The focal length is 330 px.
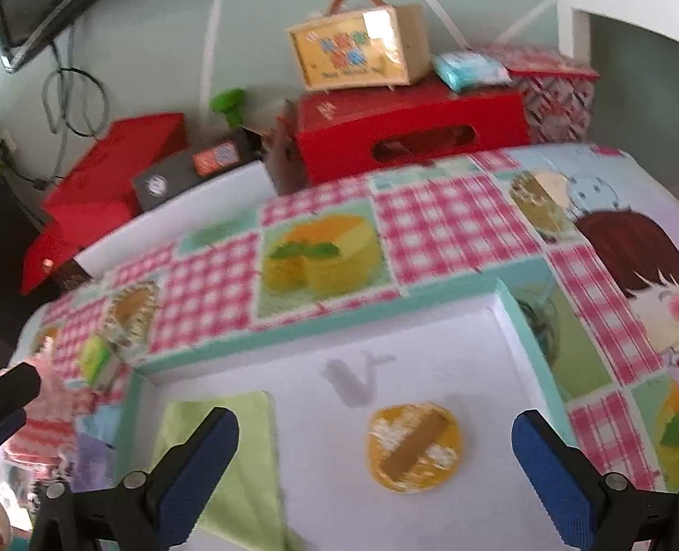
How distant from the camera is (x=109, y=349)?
27.3 centimetres

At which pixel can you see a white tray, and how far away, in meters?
(474, 322), 0.198 meters

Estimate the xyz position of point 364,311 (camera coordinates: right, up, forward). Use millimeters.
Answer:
(16, -23, 202)

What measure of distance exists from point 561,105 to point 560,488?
23.11 inches

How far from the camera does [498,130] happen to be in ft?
1.29

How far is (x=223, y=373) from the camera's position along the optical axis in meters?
0.23

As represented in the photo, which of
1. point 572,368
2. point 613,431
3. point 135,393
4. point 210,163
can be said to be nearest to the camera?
point 613,431

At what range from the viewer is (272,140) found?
42.5 centimetres

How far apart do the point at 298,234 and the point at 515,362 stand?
8.69 inches

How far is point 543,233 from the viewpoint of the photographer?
0.764ft

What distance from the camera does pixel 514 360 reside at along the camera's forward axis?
0.17m

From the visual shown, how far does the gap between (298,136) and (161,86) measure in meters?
0.41

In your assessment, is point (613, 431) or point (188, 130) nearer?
point (613, 431)

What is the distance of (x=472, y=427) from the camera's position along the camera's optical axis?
0.15m

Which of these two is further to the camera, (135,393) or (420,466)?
(135,393)

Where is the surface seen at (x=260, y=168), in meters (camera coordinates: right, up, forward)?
(-0.100, 0.135, 0.392)

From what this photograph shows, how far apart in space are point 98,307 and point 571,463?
49.2 centimetres

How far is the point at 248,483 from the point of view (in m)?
0.17
